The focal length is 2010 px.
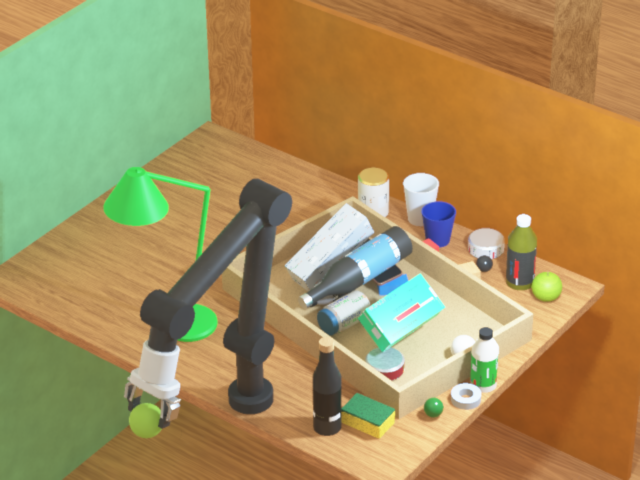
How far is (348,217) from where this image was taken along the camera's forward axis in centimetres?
460.6

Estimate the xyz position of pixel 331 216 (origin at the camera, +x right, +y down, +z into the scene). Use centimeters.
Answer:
(2.7, -5.6, 474.6)

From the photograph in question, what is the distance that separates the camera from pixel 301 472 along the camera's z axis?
17.221ft

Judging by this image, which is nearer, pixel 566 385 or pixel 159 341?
pixel 159 341

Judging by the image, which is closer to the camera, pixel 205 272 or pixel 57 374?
pixel 205 272

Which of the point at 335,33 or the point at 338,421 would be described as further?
the point at 335,33

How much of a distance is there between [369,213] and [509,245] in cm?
36.9

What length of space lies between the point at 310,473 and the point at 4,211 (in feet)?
3.760

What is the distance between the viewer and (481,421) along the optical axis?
17.726 ft

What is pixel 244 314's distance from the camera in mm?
4153

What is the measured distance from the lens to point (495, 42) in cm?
561.5

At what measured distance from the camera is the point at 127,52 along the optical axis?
15.787 feet

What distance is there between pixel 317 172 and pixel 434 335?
700 mm

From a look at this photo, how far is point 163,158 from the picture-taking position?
16.591 ft

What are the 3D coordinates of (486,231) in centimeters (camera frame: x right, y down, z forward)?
(39.2, -2.0, 473.4)

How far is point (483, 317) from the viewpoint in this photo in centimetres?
452.4

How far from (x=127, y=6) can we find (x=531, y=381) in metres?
1.452
